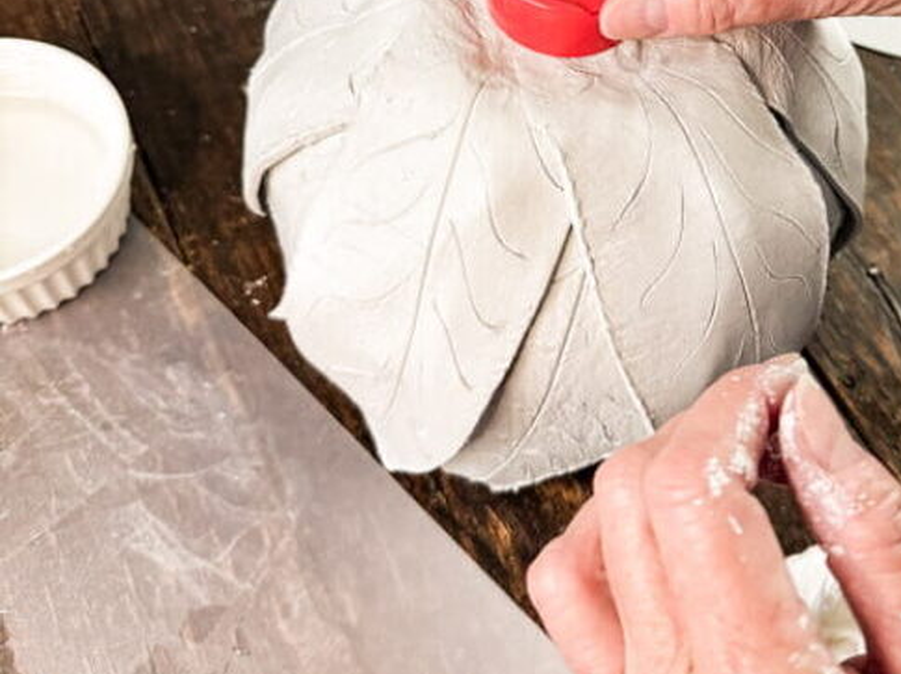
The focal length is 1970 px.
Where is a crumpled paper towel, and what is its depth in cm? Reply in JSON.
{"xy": [848, 626], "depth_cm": 55.6}
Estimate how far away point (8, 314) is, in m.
0.620
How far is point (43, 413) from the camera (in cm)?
61.5
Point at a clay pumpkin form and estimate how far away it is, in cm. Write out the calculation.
Pixel: (539, 186)
Opposite edges: (249, 164), (851, 214)
Size in the image = √((851 − 249)² + (214 − 164)²) = 604 px
True size ≈ 17.4 cm
Distance = focal length × true size / size in the image = 1970 × 17.4 / 604 = 56.8 cm
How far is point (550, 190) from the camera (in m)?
0.551
